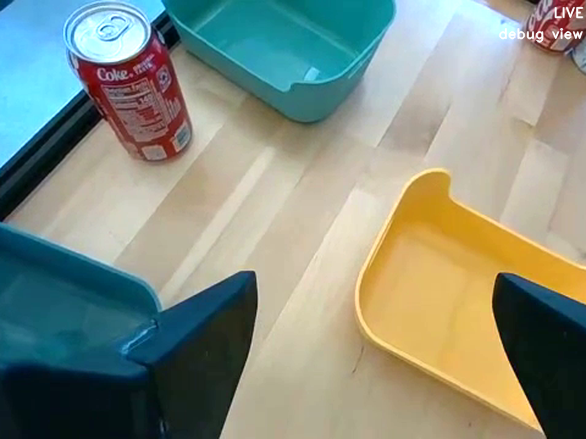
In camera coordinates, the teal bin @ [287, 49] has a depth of 43.3 cm.
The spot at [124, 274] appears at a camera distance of 26.1 cm.
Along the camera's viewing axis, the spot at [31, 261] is 32.3 cm out.
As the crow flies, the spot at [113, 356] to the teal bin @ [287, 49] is 42.4 cm.
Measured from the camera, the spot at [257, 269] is 34.6 cm away.
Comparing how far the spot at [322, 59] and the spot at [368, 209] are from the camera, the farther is the spot at [322, 59].
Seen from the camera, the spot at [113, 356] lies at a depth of 6.4 cm.
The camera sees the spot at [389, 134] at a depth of 40.3 cm.
